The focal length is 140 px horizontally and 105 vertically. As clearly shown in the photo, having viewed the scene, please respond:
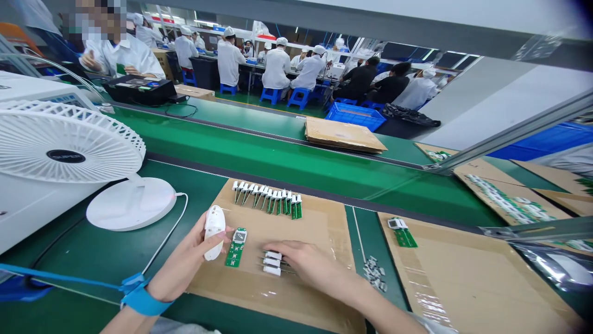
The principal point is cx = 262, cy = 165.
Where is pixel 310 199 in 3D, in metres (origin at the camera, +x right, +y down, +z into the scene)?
(0.142, 0.133, 0.431)

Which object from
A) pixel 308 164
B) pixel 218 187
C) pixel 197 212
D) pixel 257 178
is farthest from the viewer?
pixel 308 164

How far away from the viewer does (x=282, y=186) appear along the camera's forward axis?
470mm

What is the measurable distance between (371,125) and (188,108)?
1941 millimetres

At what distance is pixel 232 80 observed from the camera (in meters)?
3.303

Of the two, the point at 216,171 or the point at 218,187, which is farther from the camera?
the point at 216,171

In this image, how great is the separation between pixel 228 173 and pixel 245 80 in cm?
469.1

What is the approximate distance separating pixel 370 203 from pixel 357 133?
0.494 metres

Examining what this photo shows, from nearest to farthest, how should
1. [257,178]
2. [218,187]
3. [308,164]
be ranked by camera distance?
[218,187] → [257,178] → [308,164]

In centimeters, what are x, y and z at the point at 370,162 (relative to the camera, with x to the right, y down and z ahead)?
(54.4, -2.1, 73.2)

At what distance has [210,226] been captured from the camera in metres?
0.288

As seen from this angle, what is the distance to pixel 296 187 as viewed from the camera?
472mm

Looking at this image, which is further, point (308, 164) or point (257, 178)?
point (308, 164)

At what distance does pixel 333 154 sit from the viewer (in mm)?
726

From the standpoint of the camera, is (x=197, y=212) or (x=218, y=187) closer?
(x=197, y=212)

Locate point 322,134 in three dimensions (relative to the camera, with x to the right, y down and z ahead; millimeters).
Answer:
(283, -195, 689)

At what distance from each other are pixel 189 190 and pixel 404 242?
59.1cm

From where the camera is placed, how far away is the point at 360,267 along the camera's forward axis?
31.8 centimetres

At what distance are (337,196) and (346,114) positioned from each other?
1.644m

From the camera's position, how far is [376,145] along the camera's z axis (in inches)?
26.68

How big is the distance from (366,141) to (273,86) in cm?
298.5

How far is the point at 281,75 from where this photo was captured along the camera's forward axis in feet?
9.082

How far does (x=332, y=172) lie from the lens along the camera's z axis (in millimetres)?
564
